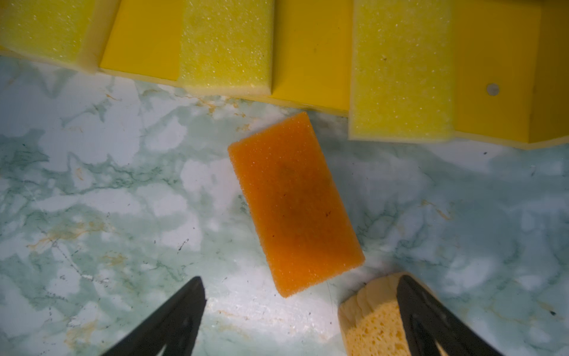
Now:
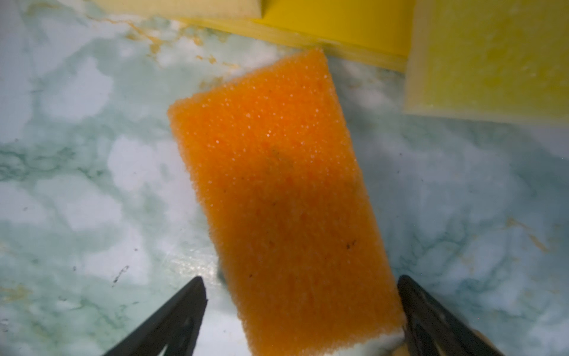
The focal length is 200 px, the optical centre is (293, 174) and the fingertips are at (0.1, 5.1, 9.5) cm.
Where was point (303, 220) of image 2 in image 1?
[301, 202]
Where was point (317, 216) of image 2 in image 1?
[308, 199]
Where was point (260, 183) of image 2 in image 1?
[276, 183]
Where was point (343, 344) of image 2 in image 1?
[329, 275]
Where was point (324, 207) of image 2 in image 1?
[312, 194]
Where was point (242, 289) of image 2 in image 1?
[268, 244]
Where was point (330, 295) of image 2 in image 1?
[319, 245]
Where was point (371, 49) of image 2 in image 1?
[330, 108]
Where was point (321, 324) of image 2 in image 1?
[315, 263]
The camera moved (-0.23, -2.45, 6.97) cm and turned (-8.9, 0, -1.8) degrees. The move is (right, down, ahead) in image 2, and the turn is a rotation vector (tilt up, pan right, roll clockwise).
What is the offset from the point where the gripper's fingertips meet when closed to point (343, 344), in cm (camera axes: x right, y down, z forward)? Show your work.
Same point in image 1: (329, 275)
Lens distortion: small
With the camera's turn undone = (329, 275) rotated by (8.9, 0, 1.8) degrees = (324, 240)
Parallax in y = 240 - 344 = -104 px
Pixels from centre = 240 - 174 = 66 px
Depth = (focal length * move down - pixels from centre * move ahead) / parallax = (200 * (-2.45) - 66 * 6.97) / (-104) = (-490 - 460.02) / (-104) = -950.02 / (-104) = 9.1 cm
Right of the camera: about 2.2 cm
Down from the camera: about 7.3 cm
Offset = (right, down, depth) - fingertips = (2.2, 7.3, 9.1) - (0.1, 5.1, 9.5) = (2.1, 2.2, -0.4) cm
Between the fingers? maybe
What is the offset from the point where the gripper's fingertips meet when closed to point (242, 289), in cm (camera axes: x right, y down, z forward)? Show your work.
Same point in image 1: (268, 244)
Lens distortion: small
With the camera's turn undone = (268, 244) rotated by (8.9, 0, 1.8) degrees = (267, 210)
Parallax in y = 210 - 289 = -79 px
Pixels from centre = 210 - 174 = 36 px
Depth = (focal length * move down - pixels from centre * move ahead) / parallax = (200 * (-2.45) - 36 * 6.97) / (-79) = (-490 - 250.92) / (-79) = -740.92 / (-79) = 9.4 cm
Right of the camera: about -2.4 cm
Down from the camera: about 5.0 cm
Offset = (right, down, depth) - fingertips = (-2.4, 5.0, 9.4) - (0.1, 5.1, 9.5) = (-2.5, -0.1, -0.1) cm
Between the fingers? maybe
